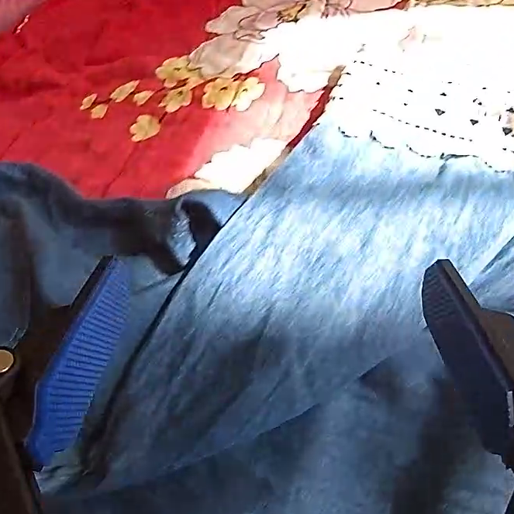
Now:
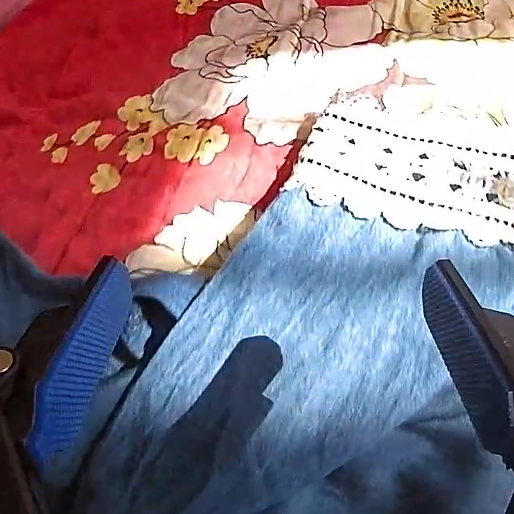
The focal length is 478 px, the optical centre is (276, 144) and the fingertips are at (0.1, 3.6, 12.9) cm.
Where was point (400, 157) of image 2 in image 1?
[422, 96]
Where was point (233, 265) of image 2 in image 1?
[274, 181]
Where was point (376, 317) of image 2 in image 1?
[407, 220]
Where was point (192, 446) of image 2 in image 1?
[235, 344]
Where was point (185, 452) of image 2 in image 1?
[228, 351]
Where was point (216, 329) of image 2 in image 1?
[260, 231]
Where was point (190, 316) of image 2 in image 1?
[234, 223]
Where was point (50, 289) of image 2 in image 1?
[96, 215]
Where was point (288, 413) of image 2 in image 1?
[328, 308]
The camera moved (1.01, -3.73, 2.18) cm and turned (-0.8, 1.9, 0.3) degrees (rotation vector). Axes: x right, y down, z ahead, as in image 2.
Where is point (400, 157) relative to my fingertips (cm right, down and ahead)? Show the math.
Match in image 1: (422, 96)
Lens distortion: small
Corrected for the turn = (422, 96) rotated by (0.8, -1.9, -0.3) degrees = (405, 89)
Disparity in y = 89 - 157 = -68 px
Pixels from centre = 89 - 144 = -55 px
Depth = (focal length · move down - pixels from centre · move ahead) / disparity = (478 · (-3.73) - (-55) · 2.18) / (-68) = (-1782.94 - (-119.9)) / (-68) = -1663.04 / (-68) = 24.5 cm
Right of the camera ≈ 6.5 cm
Down from the camera ≈ 0.7 cm
From the fingertips = (right, down, depth) - fingertips = (6.5, 0.7, 24.5) - (0.1, 3.6, 12.9) = (6.4, -2.9, 11.6) cm
Between the fingers? no
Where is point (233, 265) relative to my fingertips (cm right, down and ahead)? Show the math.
Match in image 1: (274, 181)
Lens distortion: small
Corrected for the turn = (274, 181) rotated by (0.8, -1.9, -0.3) degrees = (258, 174)
Disparity in y = 174 - 265 = -91 px
Pixels from centre = 174 - 144 = 30 px
Depth = (focal length · move down - pixels from centre · move ahead) / disparity = (478 · (-3.73) - 30 · 2.18) / (-91) = (-1782.94 - 65.4) / (-91) = -1848.34 / (-91) = 20.3 cm
Right of the camera ≈ -1.8 cm
Down from the camera ≈ 5.3 cm
From the fingertips = (right, down, depth) - fingertips = (-1.8, 5.3, 20.3) - (0.1, 3.6, 12.9) = (-1.9, 1.7, 7.4) cm
Between the fingers? no
